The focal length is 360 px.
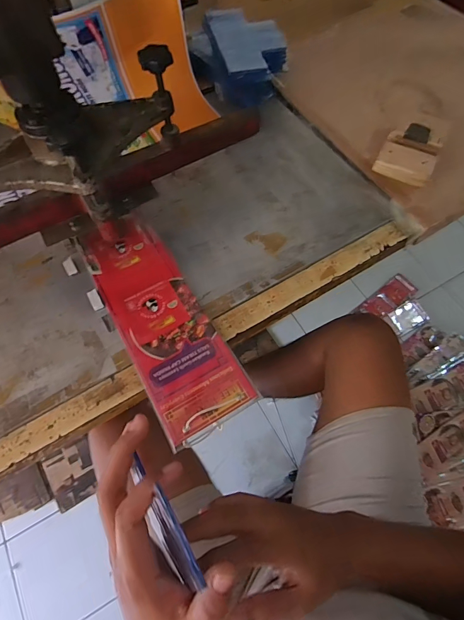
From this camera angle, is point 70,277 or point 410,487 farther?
point 410,487

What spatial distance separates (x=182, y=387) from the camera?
41.5cm

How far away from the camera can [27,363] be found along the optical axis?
17.23 inches

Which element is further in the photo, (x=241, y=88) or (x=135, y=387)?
(x=241, y=88)

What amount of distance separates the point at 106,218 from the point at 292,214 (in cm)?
26.2

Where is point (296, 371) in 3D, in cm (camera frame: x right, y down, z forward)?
(14.0, 13.3, 78.1)

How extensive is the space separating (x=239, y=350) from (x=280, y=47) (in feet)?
3.314

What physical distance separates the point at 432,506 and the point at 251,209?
1.183 m

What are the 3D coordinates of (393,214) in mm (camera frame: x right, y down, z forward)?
(231, -136, 518)

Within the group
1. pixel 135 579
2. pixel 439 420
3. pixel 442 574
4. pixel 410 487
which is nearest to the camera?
pixel 135 579

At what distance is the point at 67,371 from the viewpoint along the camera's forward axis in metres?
0.432

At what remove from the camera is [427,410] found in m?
1.133

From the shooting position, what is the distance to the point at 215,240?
50.8 centimetres

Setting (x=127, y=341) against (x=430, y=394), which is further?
(x=430, y=394)

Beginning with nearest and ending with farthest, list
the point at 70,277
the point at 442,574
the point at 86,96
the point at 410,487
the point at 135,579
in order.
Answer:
the point at 135,579
the point at 442,574
the point at 70,277
the point at 410,487
the point at 86,96

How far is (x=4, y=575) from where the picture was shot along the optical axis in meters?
1.103

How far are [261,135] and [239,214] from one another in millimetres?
178

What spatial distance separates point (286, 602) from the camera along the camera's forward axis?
0.310 metres

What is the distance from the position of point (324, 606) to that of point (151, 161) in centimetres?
53.4

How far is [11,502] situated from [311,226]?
4.263ft

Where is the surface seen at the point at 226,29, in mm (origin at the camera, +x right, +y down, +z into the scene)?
(-10, -457, 589)

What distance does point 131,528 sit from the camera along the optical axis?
23.4 cm

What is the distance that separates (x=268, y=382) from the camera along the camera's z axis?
0.821m
